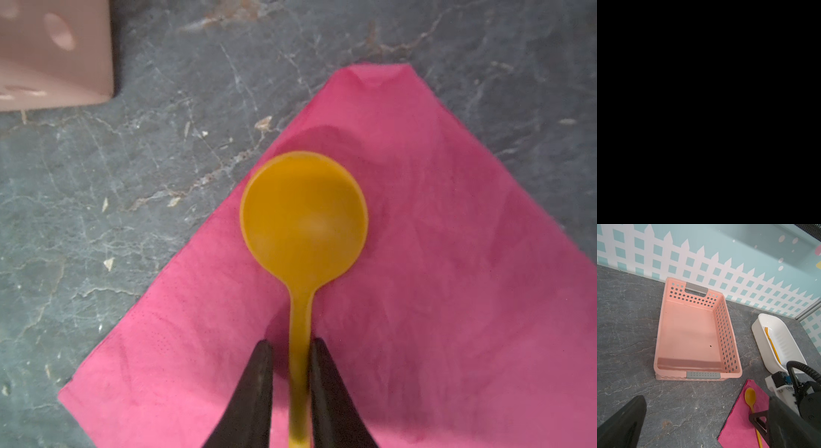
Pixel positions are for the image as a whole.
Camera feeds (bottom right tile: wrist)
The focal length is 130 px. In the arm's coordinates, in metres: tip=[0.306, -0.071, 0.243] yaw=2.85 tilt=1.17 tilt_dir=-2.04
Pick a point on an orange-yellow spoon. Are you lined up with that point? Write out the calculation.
Orange-yellow spoon: pixel (750, 396)
Going straight down, the gripper lands at: (663, 426)
Error right in the image ≈ 0.236 m
Error up in the image ≈ 0.068 m
Image right, in the arm's axes = (cos(yaw), sin(yaw)) = (cos(2.85), sin(2.85)) = (-0.958, 0.287)
Image up, in the arm's axes = (-sin(yaw), cos(yaw)) = (-0.287, -0.958)
Move = error right * image right + error up * image up = 0.236 * (-0.958, 0.287) + 0.068 * (-0.287, -0.958) = (-0.246, 0.003) m
Target = tip + move = (0.306, -0.071) + (-0.246, 0.003) = (0.060, -0.068) m
Distance to move = sqrt((-0.246)^2 + 0.003^2) = 0.246 m
Lined up (within 0.02 m)? 0.246 >= 0.02, so no
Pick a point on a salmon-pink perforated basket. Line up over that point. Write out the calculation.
Salmon-pink perforated basket: pixel (728, 332)
Going straight down, the gripper lands at: (663, 426)
Error right in the image ≈ 0.148 m
Error up in the image ≈ 0.226 m
Image right, in the arm's axes = (cos(yaw), sin(yaw)) = (cos(2.85), sin(2.85)) = (-0.958, 0.287)
Image up, in the arm's axes = (-sin(yaw), cos(yaw)) = (-0.287, -0.958)
Move = error right * image right + error up * image up = 0.148 * (-0.958, 0.287) + 0.226 * (-0.287, -0.958) = (-0.207, -0.174) m
Target = tip + move = (0.306, -0.071) + (-0.207, -0.174) = (0.099, -0.245) m
Distance to move = sqrt((-0.207)^2 + (-0.174)^2) = 0.270 m
Lined up before moving (within 0.02 m)? 0.270 >= 0.02, so no
